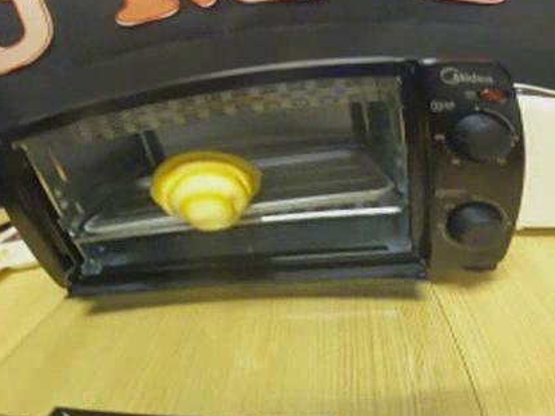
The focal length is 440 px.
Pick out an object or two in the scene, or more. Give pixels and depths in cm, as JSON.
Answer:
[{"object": "toaster oven", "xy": [478, 175], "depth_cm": 23.0}]

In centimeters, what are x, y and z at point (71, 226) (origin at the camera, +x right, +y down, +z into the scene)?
(-16.0, 1.0, 31.8)

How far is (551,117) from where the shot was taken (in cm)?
27.9

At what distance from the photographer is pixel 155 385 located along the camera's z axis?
24.2cm

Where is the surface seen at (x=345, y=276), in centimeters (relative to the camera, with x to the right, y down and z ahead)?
(4.4, 4.9, 27.8)

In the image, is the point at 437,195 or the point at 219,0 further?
the point at 219,0

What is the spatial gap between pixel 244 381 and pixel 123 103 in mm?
209

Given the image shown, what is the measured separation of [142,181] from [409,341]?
11.74 inches

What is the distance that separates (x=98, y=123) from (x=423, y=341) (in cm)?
26.1

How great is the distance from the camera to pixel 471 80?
207 mm

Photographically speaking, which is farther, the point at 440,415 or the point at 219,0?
the point at 219,0

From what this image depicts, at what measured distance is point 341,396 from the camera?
0.700 ft

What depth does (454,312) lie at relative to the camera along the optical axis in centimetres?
26.2

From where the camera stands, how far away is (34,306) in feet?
1.22

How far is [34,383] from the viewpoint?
259mm

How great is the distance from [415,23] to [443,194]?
664 mm

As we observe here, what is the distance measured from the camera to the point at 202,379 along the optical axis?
242 millimetres

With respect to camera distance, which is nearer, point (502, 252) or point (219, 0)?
point (502, 252)
